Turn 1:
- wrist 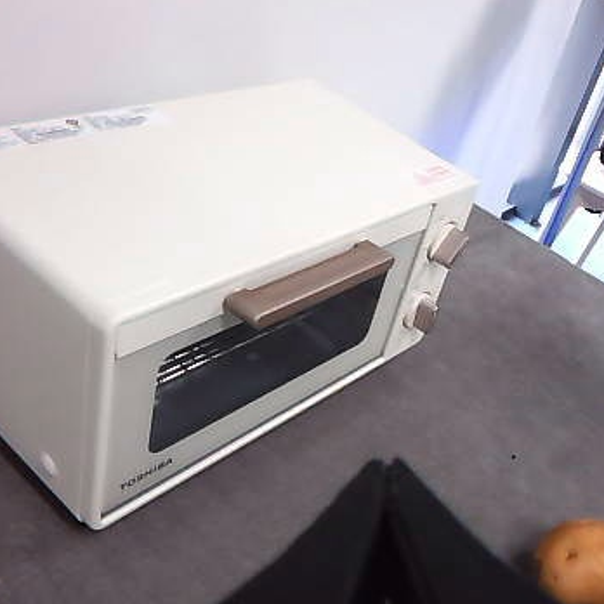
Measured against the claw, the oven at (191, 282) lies left.
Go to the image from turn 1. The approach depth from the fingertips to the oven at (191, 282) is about 319 millimetres.
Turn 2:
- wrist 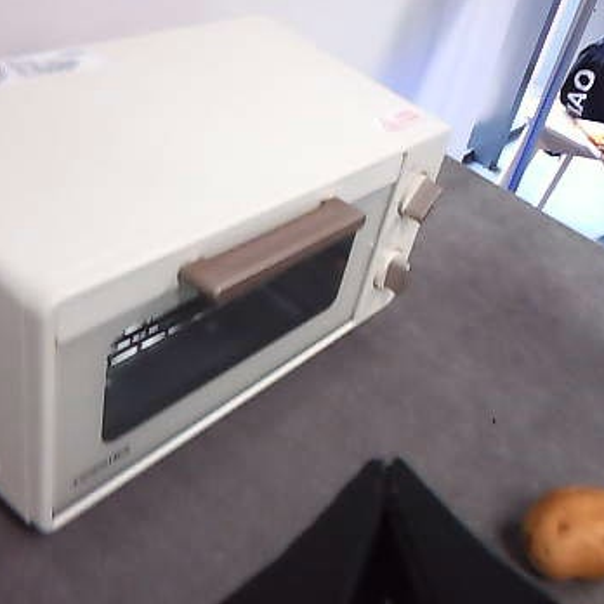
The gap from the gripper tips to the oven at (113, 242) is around 310 millimetres.
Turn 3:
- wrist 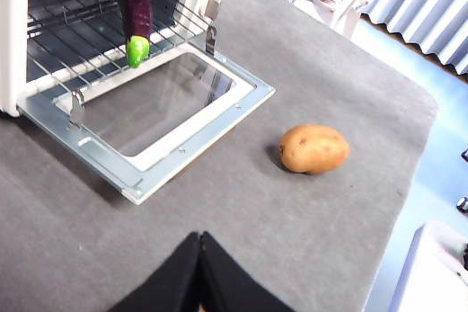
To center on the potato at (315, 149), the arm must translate right.
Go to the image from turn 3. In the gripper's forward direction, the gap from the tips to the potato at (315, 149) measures 369 millimetres.
